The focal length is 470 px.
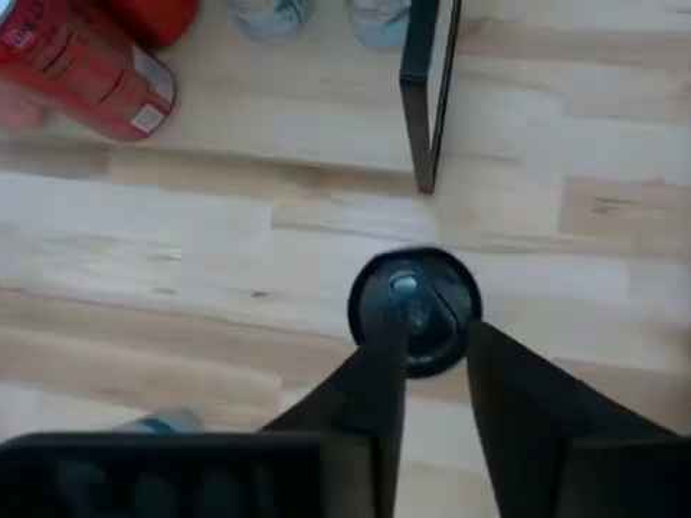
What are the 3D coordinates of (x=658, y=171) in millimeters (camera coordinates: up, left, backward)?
(63, -227, -316)

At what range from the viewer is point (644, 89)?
32.3cm

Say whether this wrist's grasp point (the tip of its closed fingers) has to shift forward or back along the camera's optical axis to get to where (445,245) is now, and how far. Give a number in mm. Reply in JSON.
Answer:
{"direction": "forward", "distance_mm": 237}

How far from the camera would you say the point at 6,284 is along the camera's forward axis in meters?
0.420

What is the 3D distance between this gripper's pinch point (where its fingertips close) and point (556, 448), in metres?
0.049

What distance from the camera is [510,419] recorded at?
2.98 inches

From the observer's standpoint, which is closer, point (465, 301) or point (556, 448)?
point (556, 448)

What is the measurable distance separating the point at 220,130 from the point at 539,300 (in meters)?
0.257

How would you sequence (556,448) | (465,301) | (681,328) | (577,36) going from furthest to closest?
(577,36)
(681,328)
(465,301)
(556,448)

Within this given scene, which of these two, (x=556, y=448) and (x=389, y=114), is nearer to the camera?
(x=556, y=448)

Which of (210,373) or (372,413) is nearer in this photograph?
(372,413)

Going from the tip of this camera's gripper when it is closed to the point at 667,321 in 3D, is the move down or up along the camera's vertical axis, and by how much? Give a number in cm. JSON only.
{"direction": "down", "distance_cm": 2.5}

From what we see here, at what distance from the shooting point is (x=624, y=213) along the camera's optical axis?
31.9cm

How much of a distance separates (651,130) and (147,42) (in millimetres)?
366

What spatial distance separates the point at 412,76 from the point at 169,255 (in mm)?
282

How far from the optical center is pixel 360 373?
7.7cm

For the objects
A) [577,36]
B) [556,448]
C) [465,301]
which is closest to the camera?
[556,448]

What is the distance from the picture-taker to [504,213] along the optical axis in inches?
13.27

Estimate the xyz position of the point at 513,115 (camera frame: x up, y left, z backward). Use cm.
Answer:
(10.8, -12.7, -34.2)

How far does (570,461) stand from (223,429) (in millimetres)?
348

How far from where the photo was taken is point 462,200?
1.131 ft

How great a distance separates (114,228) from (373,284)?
0.972 ft

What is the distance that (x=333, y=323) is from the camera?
0.357 meters

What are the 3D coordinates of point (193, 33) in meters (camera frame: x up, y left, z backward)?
(0.164, 0.109, -0.351)

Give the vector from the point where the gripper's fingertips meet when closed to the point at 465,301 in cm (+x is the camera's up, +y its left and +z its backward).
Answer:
(0.2, -2.6, -7.3)

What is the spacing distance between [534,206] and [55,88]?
30.7 cm

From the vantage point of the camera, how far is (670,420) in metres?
0.297
